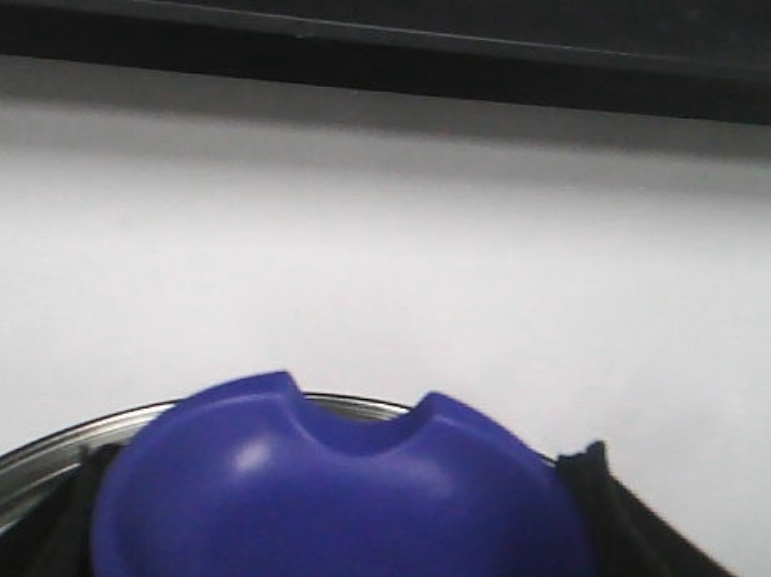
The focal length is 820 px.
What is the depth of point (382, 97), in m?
0.368
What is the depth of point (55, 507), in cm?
9.3
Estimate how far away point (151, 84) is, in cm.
34.3
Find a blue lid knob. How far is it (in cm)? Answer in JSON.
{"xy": [297, 556], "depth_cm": 10.6}
